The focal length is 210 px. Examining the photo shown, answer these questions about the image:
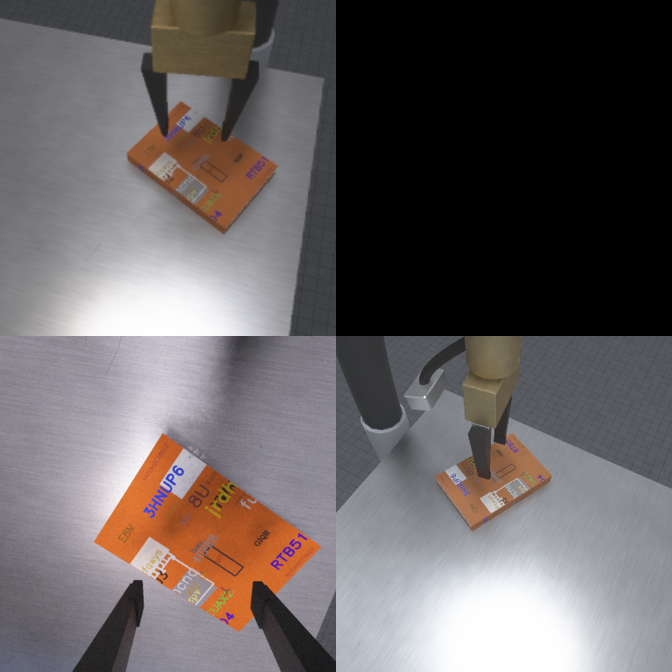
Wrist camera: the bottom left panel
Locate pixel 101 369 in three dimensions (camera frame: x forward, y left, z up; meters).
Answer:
(0.187, 0.058, 0.119)

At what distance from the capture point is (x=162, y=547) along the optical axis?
0.659 ft

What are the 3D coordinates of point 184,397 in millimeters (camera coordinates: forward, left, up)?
(187, -15, 96)

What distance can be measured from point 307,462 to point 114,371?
0.20 metres

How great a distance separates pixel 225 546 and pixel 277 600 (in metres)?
0.09

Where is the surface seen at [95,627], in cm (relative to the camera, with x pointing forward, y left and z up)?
(25.9, 8.9, -15.1)

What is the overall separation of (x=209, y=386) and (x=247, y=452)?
6.7 cm

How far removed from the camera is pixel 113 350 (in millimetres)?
183

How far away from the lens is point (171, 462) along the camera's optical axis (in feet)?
0.59

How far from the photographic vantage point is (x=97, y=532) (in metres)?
0.23

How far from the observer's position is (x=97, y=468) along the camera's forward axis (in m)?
0.21

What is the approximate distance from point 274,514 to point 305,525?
0.166 ft

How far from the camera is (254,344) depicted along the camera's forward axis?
0.17 meters

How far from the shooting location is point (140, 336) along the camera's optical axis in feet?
0.58

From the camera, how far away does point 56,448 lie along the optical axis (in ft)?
0.68

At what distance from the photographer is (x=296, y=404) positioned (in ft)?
0.59

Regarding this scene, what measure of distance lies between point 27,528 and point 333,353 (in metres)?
0.33
